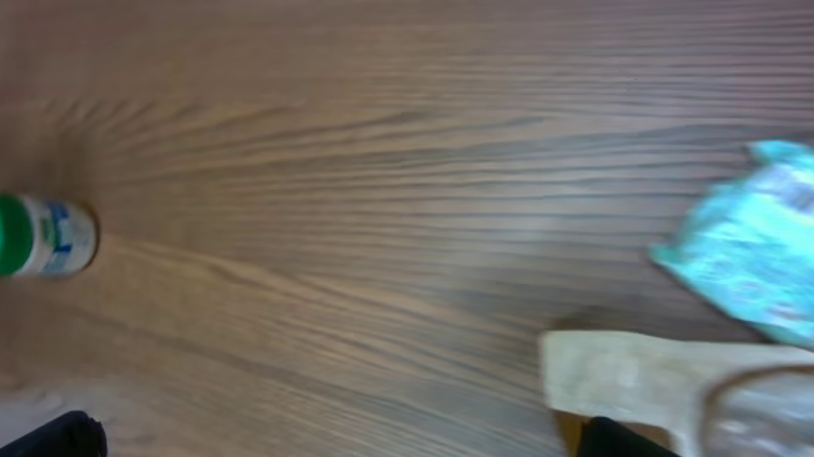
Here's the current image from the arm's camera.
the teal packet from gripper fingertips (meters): 0.23
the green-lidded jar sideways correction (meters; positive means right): -0.25
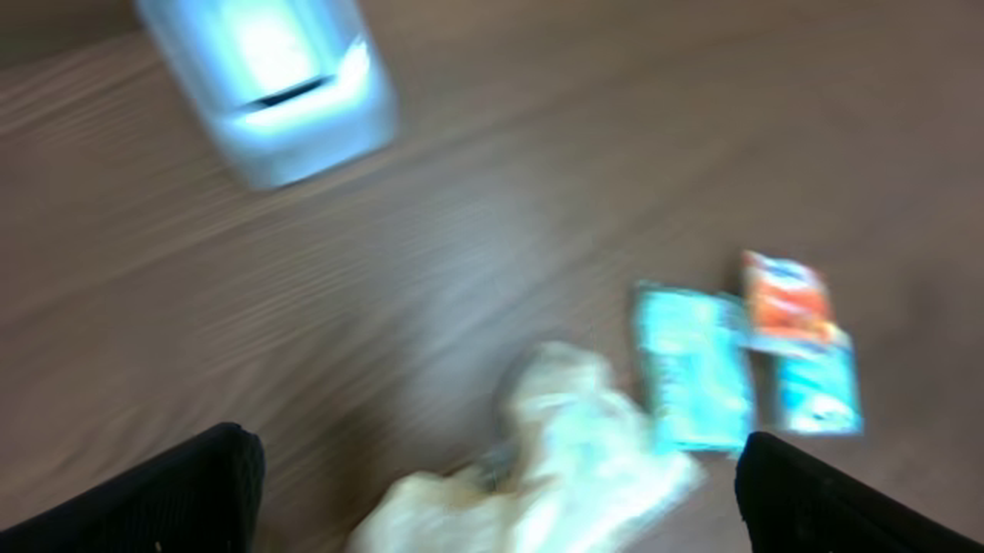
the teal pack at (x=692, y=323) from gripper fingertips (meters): 0.30
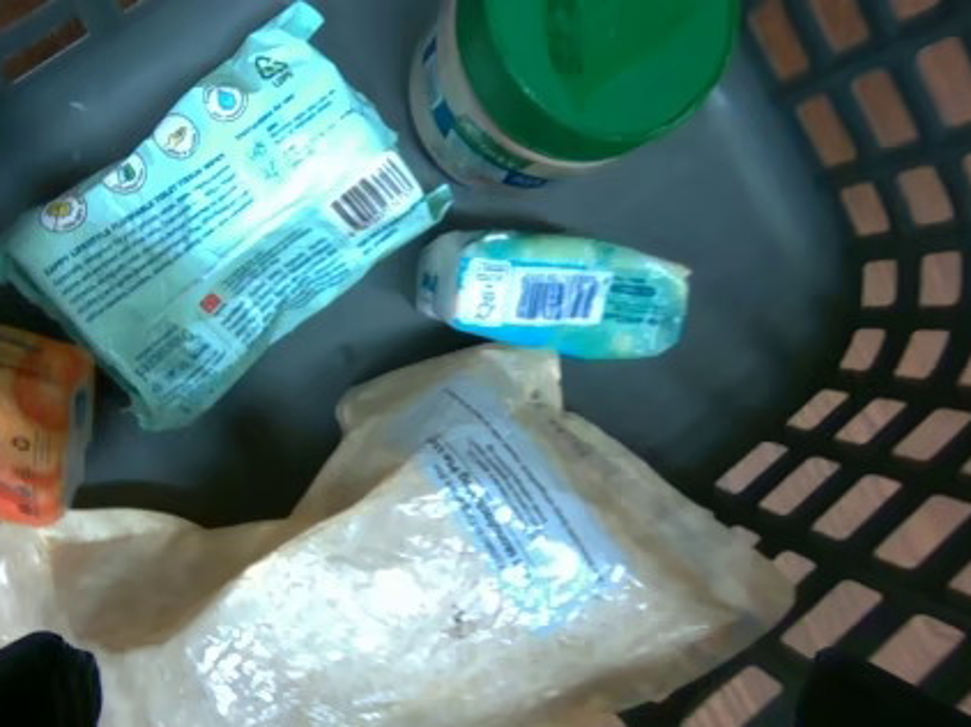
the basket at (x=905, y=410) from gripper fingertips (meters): 0.21
